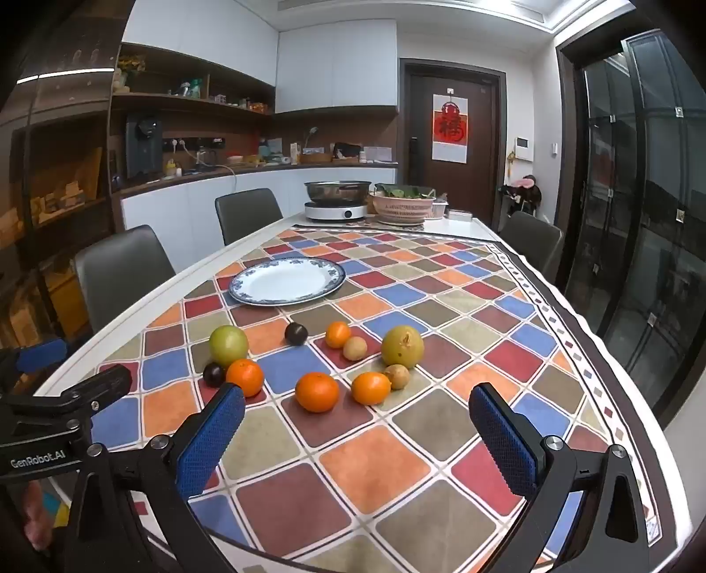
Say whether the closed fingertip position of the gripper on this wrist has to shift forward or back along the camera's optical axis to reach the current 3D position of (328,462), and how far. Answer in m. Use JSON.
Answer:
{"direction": "forward", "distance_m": 0.062}

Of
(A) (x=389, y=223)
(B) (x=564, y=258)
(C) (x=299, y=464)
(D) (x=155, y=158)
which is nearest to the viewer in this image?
(C) (x=299, y=464)

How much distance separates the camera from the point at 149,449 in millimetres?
56

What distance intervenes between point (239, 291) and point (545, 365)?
48.3 centimetres

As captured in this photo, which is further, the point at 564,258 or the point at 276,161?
the point at 276,161

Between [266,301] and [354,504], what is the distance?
317mm

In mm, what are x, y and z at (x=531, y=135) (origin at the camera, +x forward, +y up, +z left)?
(1688, 1487, -1543)

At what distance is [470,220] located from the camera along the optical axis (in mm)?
1112

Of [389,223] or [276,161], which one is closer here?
[389,223]

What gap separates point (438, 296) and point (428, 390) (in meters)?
0.22

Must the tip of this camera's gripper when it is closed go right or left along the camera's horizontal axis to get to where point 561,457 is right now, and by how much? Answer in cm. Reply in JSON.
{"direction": "right", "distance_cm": 5.8}

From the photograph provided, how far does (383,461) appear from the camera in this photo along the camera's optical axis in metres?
0.19

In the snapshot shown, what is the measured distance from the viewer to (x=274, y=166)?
178.0 centimetres

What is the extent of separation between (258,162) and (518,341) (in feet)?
7.39

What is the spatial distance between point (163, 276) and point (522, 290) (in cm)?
108.1

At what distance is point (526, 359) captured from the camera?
0.30 metres

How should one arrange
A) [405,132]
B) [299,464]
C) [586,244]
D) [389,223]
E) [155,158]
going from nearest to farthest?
[299,464]
[389,223]
[155,158]
[586,244]
[405,132]

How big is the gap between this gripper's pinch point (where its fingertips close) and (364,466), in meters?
0.11

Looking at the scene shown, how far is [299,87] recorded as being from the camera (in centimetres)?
164.5

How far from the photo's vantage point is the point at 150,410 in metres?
0.21

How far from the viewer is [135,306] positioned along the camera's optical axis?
0.40m

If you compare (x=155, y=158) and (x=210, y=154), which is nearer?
(x=155, y=158)

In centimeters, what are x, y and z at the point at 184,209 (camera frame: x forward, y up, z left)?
(102.5, 44.1, 80.4)

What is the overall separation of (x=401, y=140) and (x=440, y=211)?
136.9 cm

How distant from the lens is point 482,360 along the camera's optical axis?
30.4 cm

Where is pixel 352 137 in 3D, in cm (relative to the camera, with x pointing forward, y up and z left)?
(203.9, 143.5, 4.1)

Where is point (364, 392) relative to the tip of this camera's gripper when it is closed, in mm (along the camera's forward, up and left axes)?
(108, -44, -5)
